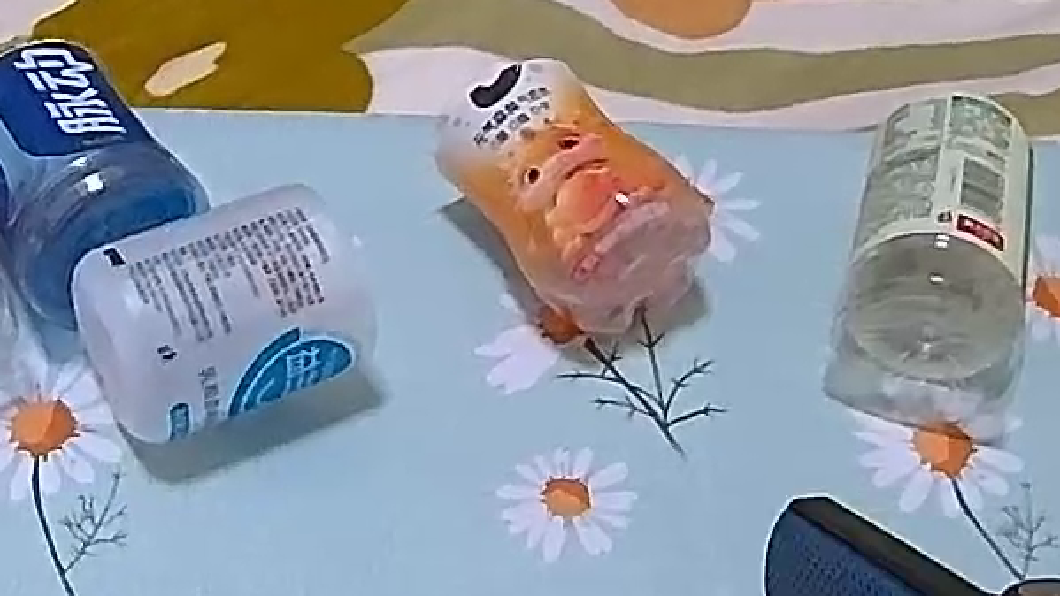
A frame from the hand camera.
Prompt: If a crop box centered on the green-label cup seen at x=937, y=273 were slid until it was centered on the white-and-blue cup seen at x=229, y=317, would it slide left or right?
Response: Left

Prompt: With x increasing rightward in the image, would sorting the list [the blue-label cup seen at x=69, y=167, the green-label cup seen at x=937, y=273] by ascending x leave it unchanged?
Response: Yes

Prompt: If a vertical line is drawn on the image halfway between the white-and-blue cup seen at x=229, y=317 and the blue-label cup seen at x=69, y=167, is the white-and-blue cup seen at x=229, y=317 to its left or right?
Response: Right

